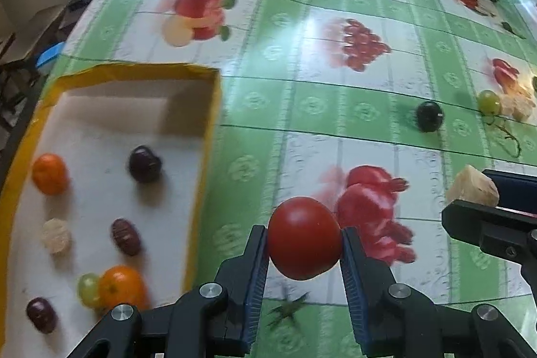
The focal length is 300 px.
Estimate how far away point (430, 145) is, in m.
0.26
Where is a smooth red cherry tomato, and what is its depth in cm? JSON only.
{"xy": [305, 234], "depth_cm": 10.6}
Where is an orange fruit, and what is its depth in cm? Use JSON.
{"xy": [120, 284], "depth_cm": 15.4}
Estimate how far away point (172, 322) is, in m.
0.07
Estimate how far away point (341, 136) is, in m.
0.25
